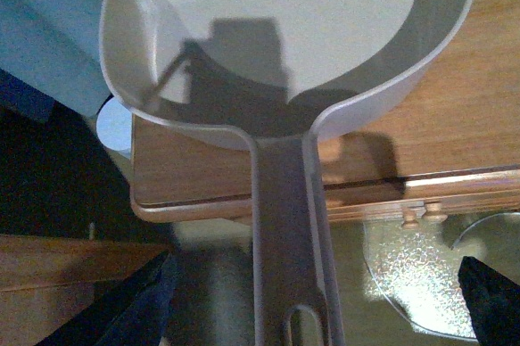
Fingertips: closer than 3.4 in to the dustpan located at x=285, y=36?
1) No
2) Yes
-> 1
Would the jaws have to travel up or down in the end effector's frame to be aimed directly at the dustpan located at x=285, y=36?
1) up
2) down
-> 1
